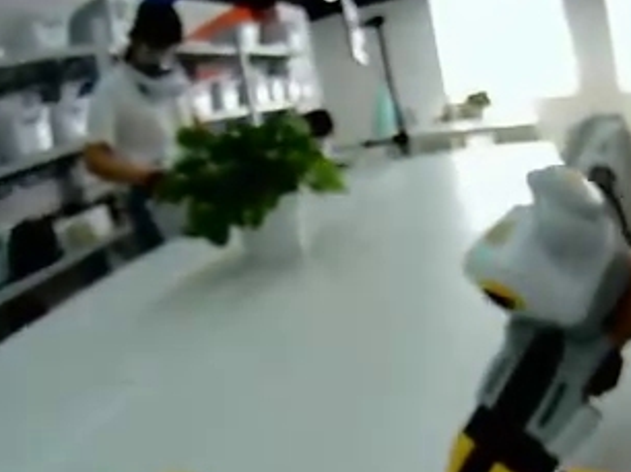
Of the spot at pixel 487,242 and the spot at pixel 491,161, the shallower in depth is the spot at pixel 487,242.
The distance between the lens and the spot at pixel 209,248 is 112.0 centimeters.
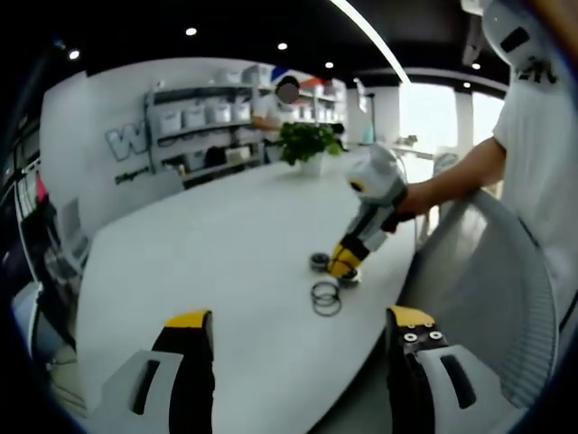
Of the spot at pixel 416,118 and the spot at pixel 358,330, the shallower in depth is the spot at pixel 358,330.
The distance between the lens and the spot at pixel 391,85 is 374.9 centimeters.
